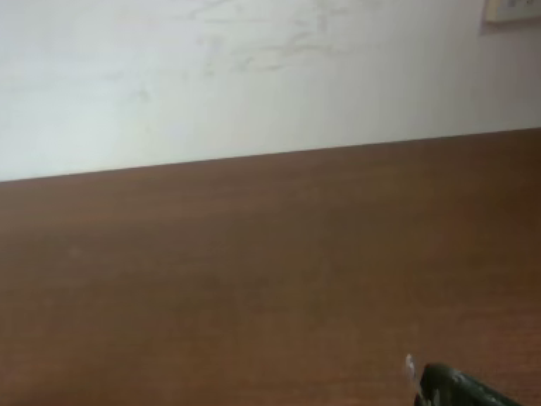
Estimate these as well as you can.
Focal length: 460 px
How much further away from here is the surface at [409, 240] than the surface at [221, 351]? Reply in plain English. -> From the camera, the surface at [409, 240] is more distant than the surface at [221, 351] by 11.9 centimetres.
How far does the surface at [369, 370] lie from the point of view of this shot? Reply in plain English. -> In camera coordinates, the surface at [369, 370] has a depth of 30.8 centimetres.
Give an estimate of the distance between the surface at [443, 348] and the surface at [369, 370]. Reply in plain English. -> The segment joining the surface at [443, 348] and the surface at [369, 370] has a length of 5.4 centimetres.
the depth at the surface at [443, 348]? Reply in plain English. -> Seen from the camera, the surface at [443, 348] lies at a depth of 32.5 centimetres.
